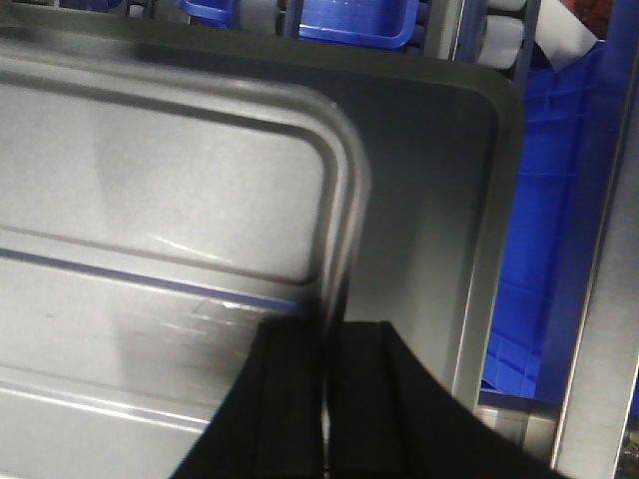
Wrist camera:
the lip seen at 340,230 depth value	0.119 m
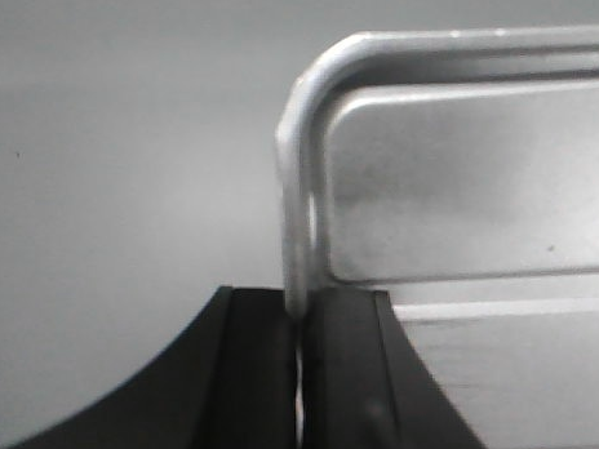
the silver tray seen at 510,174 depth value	0.127 m
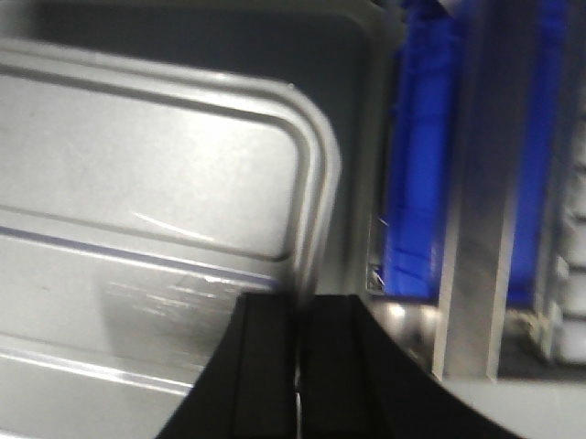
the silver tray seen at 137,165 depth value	0.124 m
